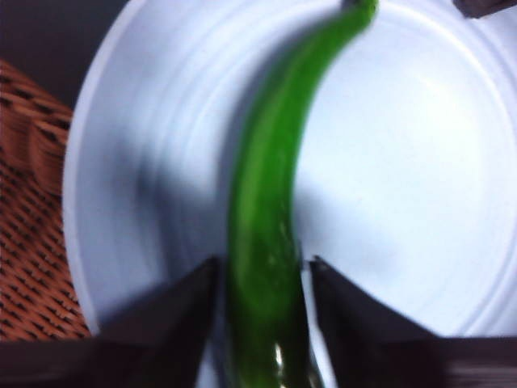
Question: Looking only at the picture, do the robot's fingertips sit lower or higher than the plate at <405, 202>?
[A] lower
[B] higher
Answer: A

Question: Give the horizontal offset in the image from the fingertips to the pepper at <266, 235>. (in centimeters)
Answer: right by 0.1 cm

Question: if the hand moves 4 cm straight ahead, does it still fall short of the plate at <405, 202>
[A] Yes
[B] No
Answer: A

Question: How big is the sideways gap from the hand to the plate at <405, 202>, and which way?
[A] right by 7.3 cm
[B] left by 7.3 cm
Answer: A

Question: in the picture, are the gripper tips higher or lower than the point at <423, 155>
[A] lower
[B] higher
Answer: A

